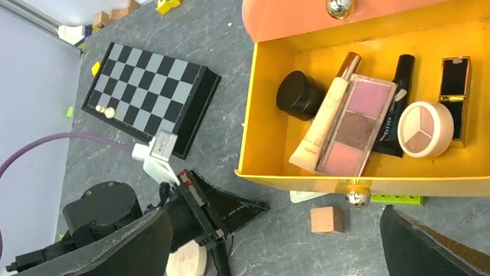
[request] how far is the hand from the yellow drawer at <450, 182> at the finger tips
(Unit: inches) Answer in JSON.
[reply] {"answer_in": 6.7}
